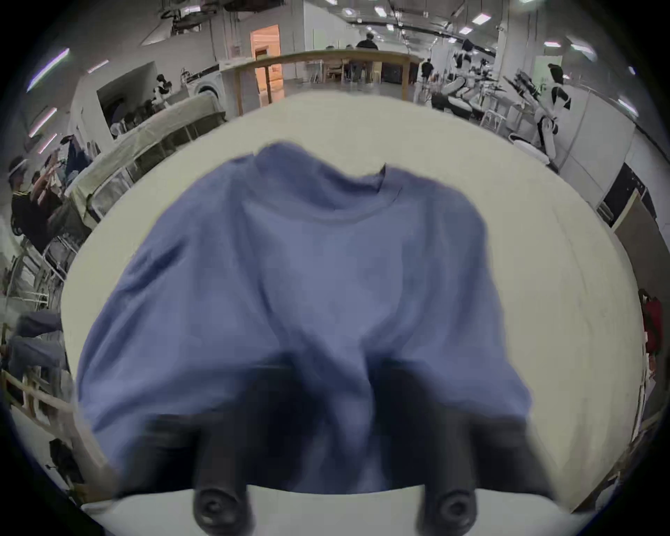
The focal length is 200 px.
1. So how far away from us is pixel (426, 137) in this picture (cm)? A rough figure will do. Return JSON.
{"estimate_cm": 43}
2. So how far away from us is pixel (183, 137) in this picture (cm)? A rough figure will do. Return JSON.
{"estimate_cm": 85}
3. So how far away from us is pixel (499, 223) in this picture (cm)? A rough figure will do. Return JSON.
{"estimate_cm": 21}
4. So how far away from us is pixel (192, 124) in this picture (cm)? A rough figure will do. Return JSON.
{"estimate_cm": 87}
